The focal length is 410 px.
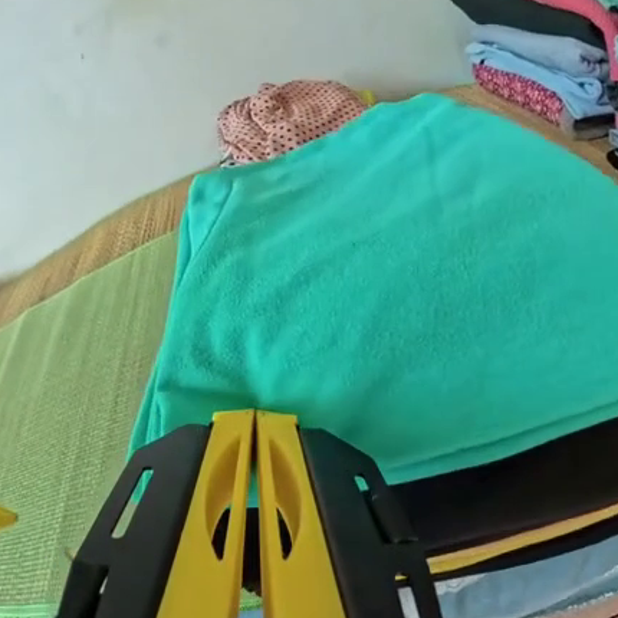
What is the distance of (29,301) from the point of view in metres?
1.094

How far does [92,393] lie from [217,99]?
3.070 ft

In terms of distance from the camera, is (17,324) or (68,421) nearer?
(68,421)

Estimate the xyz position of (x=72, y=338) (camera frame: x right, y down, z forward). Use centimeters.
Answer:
(-54.3, 4.4, 84.0)

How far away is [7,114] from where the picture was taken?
98.7 cm

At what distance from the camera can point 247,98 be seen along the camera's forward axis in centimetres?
110.3

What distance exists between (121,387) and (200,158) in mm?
861

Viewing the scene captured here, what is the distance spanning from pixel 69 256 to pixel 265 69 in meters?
0.836

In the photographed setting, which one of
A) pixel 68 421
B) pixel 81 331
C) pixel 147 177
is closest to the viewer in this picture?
pixel 68 421

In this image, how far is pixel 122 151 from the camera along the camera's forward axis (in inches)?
46.22

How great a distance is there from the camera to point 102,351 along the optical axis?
760 mm

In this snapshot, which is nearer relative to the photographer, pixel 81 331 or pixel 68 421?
pixel 68 421

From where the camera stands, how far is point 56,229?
4.117ft

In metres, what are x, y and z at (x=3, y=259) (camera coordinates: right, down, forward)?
(-1.100, -0.254, 1.249)

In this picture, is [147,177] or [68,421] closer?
[68,421]

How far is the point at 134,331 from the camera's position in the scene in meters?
0.770

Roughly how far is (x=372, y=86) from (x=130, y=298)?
0.974 m

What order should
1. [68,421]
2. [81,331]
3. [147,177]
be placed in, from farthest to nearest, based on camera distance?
[147,177] > [81,331] > [68,421]

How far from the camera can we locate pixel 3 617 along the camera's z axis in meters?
0.380

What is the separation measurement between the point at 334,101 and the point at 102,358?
80.6 centimetres

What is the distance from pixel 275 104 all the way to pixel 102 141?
0.562 meters

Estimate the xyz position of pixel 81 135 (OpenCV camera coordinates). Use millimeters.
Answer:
(-667, -578, 1106)

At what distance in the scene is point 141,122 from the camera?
1.141 m
